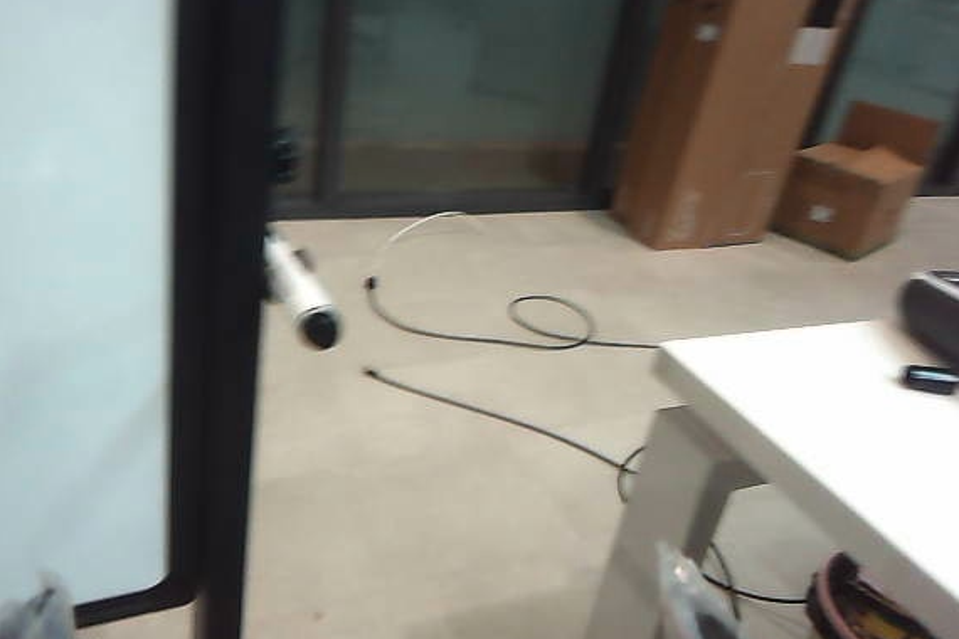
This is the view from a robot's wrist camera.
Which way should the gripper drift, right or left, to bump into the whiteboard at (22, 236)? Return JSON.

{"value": "left"}

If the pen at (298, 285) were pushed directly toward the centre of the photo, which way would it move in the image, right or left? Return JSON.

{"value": "right"}

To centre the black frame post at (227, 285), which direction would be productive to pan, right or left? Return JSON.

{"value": "left"}

